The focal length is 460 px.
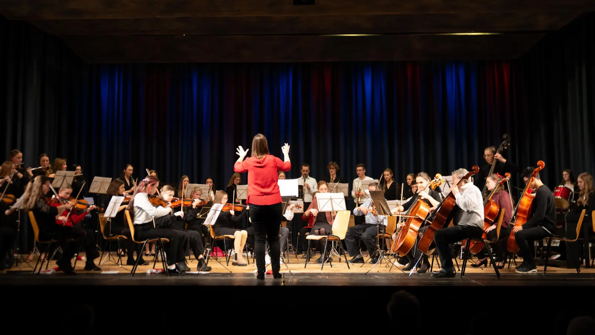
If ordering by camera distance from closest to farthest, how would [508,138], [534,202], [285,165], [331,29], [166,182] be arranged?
[285,165] → [534,202] → [508,138] → [331,29] → [166,182]

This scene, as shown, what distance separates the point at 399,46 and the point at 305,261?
5046 mm

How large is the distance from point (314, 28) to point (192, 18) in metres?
2.15

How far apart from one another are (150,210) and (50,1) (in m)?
4.07

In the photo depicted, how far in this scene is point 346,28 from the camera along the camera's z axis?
27.6ft

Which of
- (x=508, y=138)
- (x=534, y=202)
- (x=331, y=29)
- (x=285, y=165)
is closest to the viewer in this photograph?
(x=285, y=165)

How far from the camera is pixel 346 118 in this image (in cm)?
1021

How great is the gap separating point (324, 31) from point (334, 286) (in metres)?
6.08

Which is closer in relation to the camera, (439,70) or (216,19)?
(216,19)

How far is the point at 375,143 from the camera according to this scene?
10164mm

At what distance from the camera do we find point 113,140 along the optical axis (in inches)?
401

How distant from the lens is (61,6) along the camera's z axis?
7.18 m

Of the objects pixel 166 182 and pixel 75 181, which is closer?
pixel 75 181

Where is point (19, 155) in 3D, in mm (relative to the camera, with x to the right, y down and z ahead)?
(-3767, -164, 6242)

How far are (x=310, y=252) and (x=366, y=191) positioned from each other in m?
1.45

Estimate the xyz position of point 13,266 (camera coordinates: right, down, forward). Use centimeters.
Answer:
(-354, 124, 575)

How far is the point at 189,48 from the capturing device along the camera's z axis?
934cm

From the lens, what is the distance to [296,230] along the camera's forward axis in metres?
9.59

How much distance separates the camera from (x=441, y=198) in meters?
5.98

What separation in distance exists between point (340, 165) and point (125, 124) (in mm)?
4850

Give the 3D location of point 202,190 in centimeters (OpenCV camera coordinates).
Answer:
(-157, 37, 760)

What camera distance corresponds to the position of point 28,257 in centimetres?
681

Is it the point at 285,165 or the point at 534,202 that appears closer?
the point at 285,165
